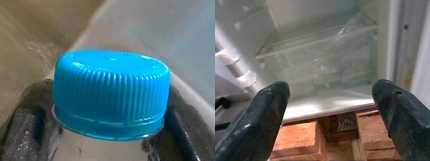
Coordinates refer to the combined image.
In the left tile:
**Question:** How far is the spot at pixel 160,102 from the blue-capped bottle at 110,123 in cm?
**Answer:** 1.4

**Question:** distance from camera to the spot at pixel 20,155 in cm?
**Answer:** 5.8

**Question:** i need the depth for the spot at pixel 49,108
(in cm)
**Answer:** 7.4

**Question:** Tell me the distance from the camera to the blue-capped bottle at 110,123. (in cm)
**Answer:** 6.4

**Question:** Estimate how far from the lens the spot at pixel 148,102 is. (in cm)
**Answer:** 6.5

